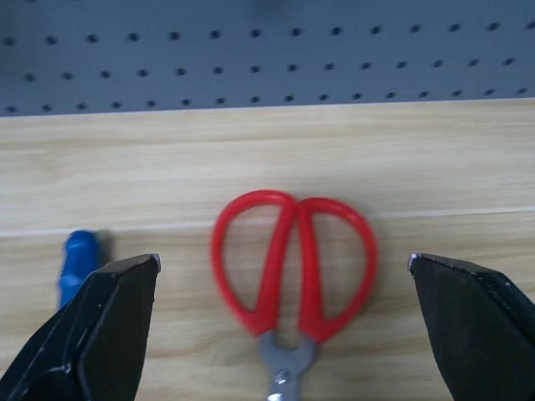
Q: teleop here, will the handle at pixel (260,320) fit between the pads at 0.02 m open?
A: no
